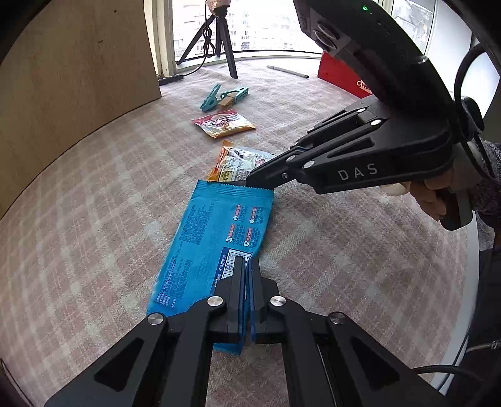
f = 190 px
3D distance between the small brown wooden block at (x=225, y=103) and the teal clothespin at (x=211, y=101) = 0.024 m
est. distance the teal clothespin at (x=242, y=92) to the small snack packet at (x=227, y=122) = 0.095 m
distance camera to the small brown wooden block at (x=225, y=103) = 0.237 m
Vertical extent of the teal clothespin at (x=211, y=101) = 0.024 m
